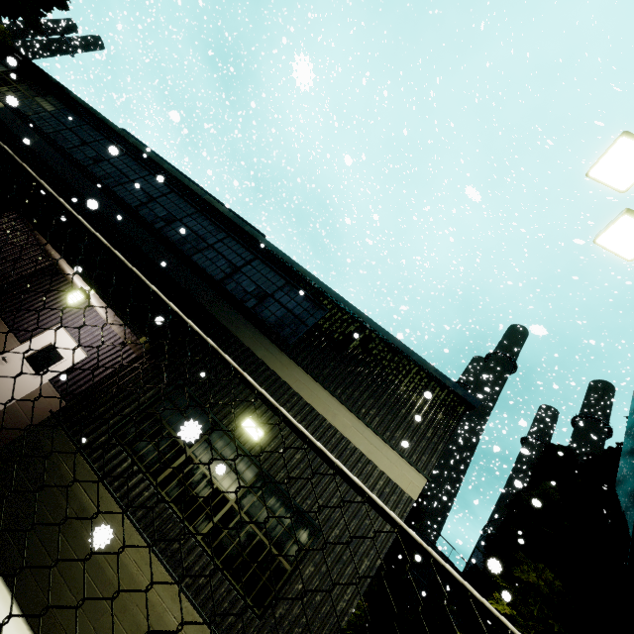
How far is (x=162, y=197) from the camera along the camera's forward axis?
9.98 m

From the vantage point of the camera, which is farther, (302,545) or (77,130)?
(77,130)

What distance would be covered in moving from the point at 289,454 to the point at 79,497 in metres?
3.50

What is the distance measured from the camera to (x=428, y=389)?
7.35 m

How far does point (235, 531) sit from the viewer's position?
539 cm

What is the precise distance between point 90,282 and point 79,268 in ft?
1.30

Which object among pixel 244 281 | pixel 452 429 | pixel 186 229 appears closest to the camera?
pixel 452 429

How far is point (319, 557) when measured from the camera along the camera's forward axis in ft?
17.2

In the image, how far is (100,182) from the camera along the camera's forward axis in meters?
9.71

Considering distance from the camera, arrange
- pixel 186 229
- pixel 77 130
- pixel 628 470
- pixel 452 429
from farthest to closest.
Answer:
pixel 77 130 > pixel 186 229 > pixel 452 429 > pixel 628 470

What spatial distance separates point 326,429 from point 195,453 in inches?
100

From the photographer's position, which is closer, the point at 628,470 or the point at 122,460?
the point at 628,470

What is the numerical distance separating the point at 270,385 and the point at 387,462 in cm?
282

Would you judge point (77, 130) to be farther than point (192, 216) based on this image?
Yes

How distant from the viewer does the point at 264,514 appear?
5590 millimetres

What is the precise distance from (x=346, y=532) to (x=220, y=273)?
6567 mm

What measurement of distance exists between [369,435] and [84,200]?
33.0 ft

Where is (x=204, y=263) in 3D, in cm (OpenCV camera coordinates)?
(-309, -148, 870)

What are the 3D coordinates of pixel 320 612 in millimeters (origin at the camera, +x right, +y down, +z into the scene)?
(53, 4529, 4855)

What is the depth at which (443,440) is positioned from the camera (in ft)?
22.0

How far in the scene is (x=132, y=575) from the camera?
4.77 m

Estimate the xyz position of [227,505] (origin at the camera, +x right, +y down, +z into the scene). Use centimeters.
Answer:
(-158, 332, 558)

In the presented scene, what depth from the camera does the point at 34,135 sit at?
34.6 ft
